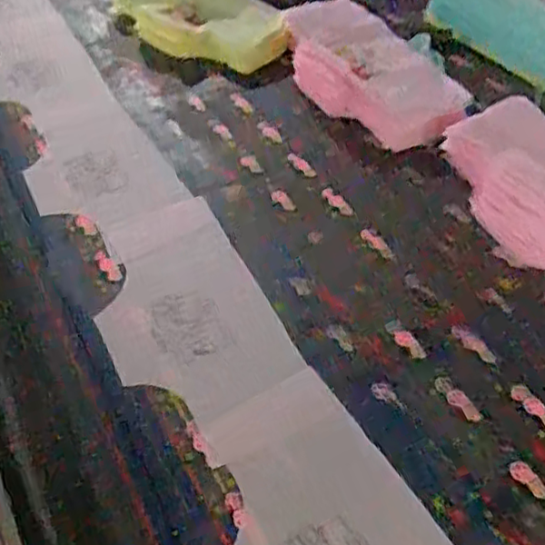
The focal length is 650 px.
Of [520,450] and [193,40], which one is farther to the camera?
[193,40]

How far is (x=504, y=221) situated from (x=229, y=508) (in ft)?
1.359

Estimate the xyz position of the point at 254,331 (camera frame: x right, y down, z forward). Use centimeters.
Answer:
(-1.7, 5.6, 60.6)

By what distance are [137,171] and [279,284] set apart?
0.266 metres

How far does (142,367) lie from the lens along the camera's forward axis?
582 mm

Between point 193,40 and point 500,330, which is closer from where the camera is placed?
point 500,330

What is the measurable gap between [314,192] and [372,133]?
0.167 metres

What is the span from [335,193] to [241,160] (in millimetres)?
124

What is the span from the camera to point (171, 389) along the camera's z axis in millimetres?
560

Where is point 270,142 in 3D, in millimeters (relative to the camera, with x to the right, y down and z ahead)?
(-3, -162, 807)

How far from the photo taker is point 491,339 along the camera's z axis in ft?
1.934

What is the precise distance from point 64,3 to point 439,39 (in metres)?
0.674

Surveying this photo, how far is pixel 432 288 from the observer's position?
635mm

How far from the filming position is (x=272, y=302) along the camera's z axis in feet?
2.032

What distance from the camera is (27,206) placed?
2.575 feet

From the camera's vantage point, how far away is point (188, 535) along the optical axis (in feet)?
1.579

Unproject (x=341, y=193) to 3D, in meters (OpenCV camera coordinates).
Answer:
(0.079, -0.091, 0.748)

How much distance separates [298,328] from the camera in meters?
0.604

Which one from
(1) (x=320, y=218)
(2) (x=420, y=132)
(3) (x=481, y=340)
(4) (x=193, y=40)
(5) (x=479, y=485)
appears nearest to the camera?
(5) (x=479, y=485)

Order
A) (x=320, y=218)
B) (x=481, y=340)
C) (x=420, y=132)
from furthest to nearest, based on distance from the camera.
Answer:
(x=420, y=132)
(x=320, y=218)
(x=481, y=340)

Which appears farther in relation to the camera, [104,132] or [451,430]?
[104,132]

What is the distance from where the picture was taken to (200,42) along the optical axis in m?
1.032

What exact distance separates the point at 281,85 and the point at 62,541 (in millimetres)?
650
